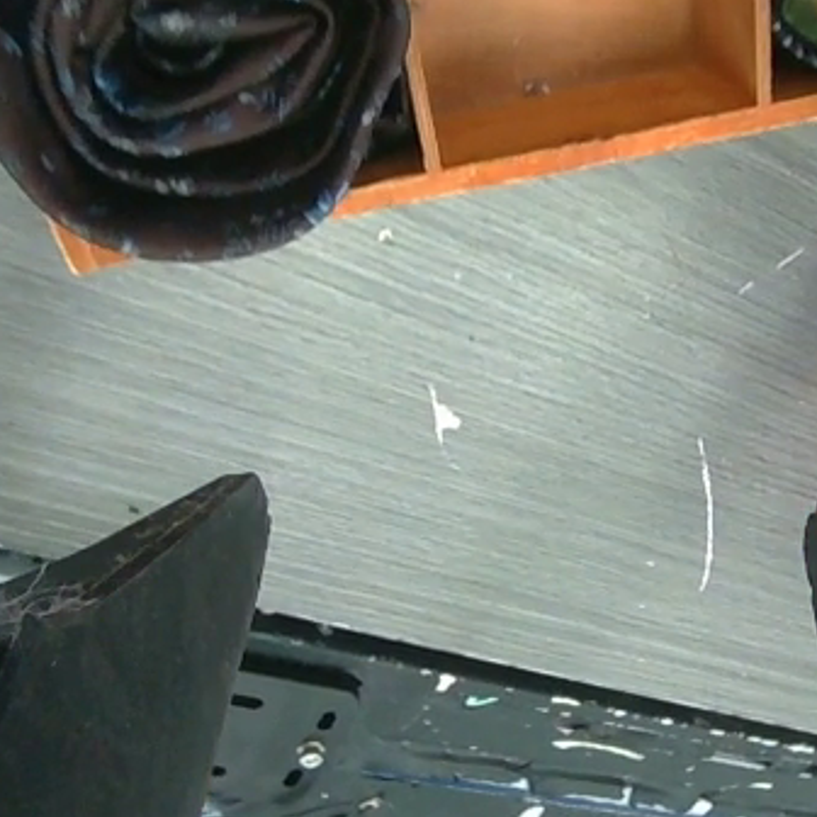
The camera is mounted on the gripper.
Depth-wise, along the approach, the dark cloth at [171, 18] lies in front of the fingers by 0.097 meters.
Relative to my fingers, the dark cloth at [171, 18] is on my left.
